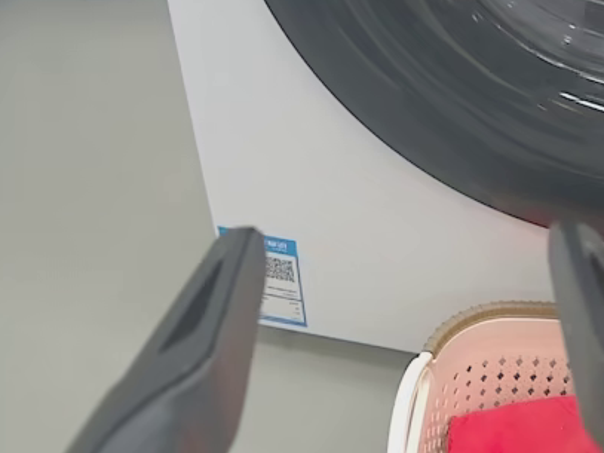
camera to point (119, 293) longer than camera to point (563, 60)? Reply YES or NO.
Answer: YES.
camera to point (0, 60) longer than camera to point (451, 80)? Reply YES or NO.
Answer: YES.
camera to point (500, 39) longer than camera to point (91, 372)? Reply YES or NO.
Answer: NO.
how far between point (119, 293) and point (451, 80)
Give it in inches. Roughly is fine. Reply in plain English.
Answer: I'd say 17 inches.
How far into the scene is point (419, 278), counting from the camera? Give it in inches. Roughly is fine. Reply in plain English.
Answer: 21 inches from the camera.
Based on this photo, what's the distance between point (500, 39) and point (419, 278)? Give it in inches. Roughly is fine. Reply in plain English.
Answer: Approximately 8 inches.
